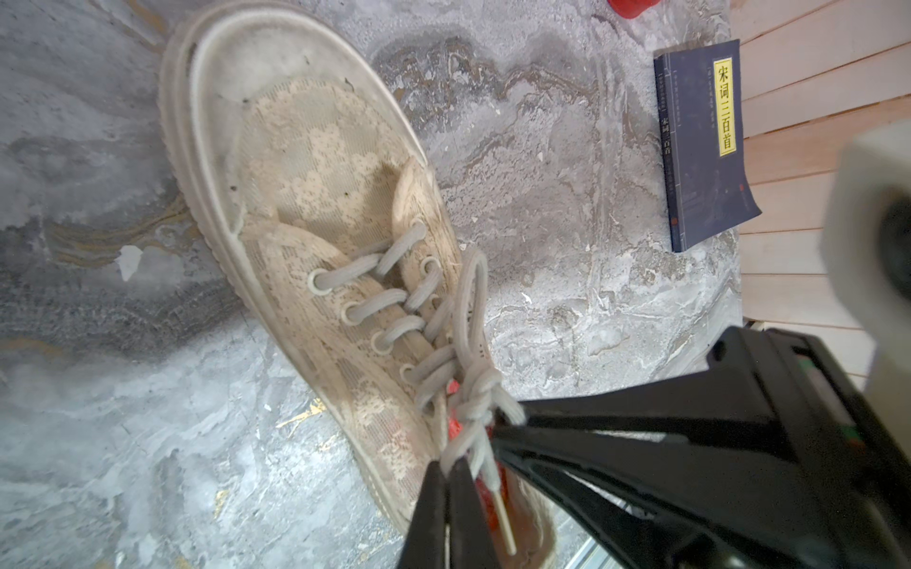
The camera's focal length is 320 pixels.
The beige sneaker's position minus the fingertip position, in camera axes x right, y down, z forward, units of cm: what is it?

(-5.4, -9.5, 2.2)

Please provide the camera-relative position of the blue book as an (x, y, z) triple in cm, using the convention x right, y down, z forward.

(25.3, -20.4, 32.2)

